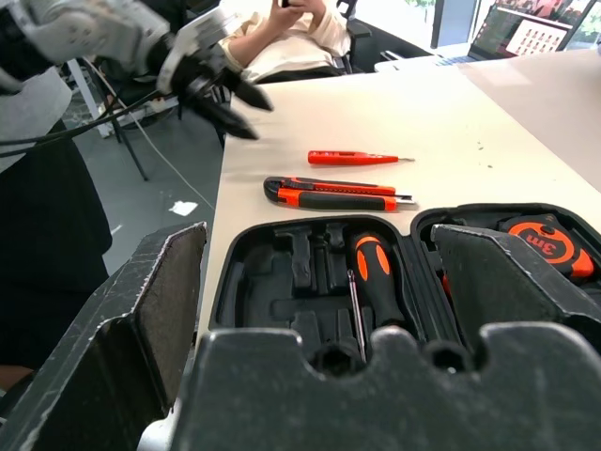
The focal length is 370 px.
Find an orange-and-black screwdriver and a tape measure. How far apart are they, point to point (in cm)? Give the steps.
Orange-and-black screwdriver: at (370, 263), depth ≈ 28.1 cm
Tape measure: at (543, 232), depth ≈ 28.6 cm
Offset in the image plane ≈ 13.6 cm
Depth offset = 28.6 - 28.1 = 0.5 cm
Straight-line distance = √(offset in the image plane² + depth offset²) = √(13.6² + 0.5²) = 13.6 cm
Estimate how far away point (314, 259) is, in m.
0.302
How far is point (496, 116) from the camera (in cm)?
50.1
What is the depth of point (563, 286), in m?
0.062
